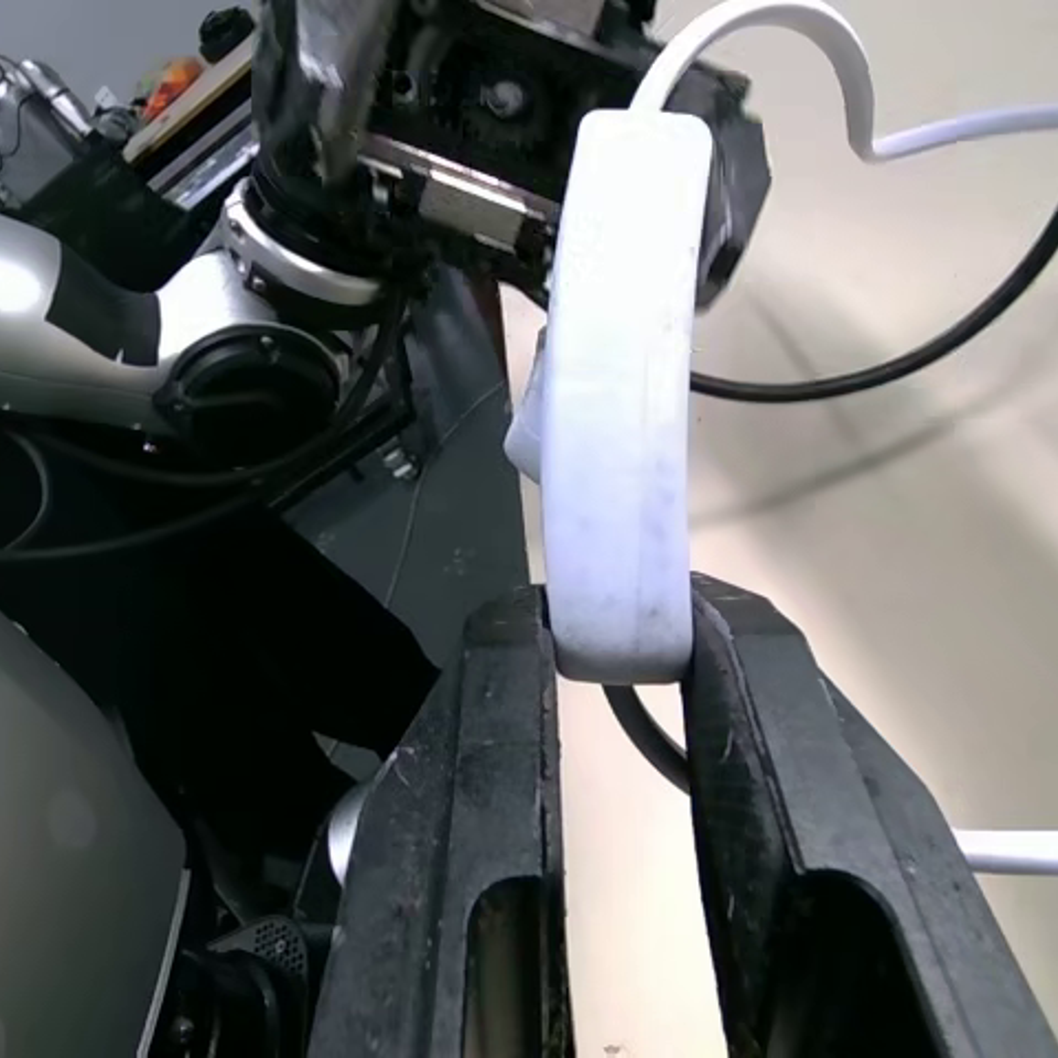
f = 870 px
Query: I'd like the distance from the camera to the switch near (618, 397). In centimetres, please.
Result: 8.3 cm
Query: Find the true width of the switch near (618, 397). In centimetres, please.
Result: 1.4 cm
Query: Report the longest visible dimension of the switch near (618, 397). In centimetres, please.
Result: 5.9 cm
